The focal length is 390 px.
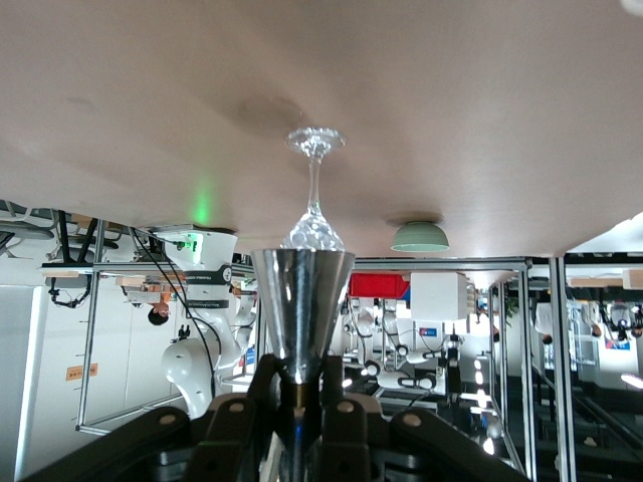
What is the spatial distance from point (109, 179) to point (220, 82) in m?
0.377

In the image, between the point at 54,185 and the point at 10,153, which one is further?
the point at 54,185

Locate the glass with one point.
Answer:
[314,235]

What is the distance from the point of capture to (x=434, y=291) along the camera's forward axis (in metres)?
2.276

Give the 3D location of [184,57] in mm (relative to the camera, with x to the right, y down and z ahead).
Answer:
(-108, -144, 298)

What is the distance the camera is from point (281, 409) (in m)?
0.139

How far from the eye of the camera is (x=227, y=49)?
11.29 inches

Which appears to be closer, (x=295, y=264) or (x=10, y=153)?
(x=295, y=264)

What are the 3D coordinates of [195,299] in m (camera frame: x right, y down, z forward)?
(-0.340, 0.143, 1.022)

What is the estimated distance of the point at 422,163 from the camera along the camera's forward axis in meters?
0.513

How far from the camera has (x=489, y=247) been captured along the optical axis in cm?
126.1

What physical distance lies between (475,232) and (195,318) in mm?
766

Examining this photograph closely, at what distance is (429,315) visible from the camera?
2.272 m

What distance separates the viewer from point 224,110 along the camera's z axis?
381 mm

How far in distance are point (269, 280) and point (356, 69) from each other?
0.230 meters

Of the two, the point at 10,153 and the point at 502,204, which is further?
the point at 502,204

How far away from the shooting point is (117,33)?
27.0cm

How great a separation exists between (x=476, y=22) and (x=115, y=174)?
531 millimetres
